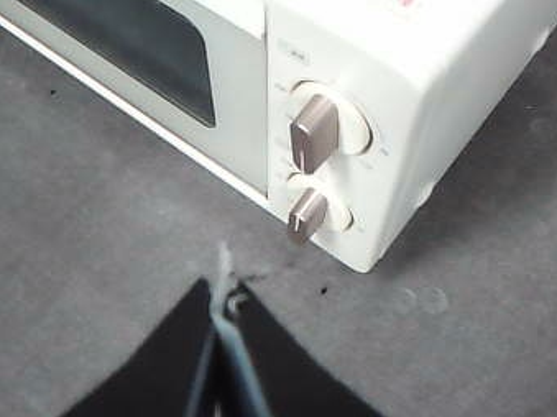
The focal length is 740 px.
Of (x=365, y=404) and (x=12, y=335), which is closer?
(x=365, y=404)

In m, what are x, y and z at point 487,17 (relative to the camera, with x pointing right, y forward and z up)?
(0.070, 0.250, 0.064)

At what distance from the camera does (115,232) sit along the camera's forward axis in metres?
0.430

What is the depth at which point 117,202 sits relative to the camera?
1.440 ft

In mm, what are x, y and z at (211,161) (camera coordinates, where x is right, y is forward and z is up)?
(-38, 413, 26)

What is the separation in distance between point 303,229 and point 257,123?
0.172ft

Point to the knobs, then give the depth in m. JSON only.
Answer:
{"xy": [316, 132], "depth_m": 0.270}

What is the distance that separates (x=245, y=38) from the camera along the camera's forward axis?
28.1 centimetres

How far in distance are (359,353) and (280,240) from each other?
0.076 meters

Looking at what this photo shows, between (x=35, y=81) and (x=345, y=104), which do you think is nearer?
(x=345, y=104)

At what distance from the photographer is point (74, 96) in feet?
1.545

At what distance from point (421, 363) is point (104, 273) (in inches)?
7.06

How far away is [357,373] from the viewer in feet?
1.309

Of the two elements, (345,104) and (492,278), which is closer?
(345,104)

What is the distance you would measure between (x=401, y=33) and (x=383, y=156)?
2.26 inches

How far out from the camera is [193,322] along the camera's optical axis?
0.360 ft

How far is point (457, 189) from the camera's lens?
44.6 centimetres

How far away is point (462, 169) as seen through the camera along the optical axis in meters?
0.451
